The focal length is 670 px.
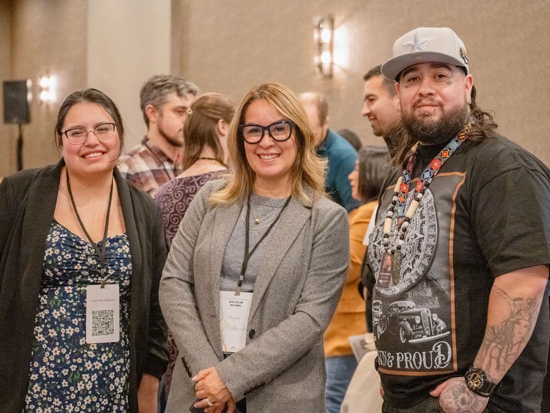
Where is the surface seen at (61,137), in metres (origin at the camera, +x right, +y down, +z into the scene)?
(-0.70, -0.23, 2.19)

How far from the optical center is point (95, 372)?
6.82 feet

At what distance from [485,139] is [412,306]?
1.47 feet

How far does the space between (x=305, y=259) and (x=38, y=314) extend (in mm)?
844

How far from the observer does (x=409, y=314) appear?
1607 millimetres

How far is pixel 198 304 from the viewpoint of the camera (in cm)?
195

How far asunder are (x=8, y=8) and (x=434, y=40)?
23.8ft

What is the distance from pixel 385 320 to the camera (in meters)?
1.66

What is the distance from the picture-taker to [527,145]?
3947mm

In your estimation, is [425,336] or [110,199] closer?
[425,336]

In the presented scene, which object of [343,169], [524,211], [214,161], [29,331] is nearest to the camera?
[524,211]

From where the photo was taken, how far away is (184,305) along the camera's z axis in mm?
1950

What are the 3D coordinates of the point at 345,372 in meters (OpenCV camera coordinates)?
(0.31, 0.74, 2.96)

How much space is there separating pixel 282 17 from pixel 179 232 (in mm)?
4615

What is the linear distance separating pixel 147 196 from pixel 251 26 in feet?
14.9

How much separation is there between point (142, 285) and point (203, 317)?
32 cm

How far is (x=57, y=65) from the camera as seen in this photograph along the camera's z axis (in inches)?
309

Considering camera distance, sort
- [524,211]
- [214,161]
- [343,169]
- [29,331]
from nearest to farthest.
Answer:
[524,211]
[29,331]
[214,161]
[343,169]

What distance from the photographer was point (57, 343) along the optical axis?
205 centimetres

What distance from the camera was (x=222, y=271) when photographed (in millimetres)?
1929

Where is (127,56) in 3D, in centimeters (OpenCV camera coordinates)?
(-146, -148, 659)

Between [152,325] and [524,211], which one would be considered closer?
[524,211]

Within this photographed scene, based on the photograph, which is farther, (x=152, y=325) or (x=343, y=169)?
(x=343, y=169)
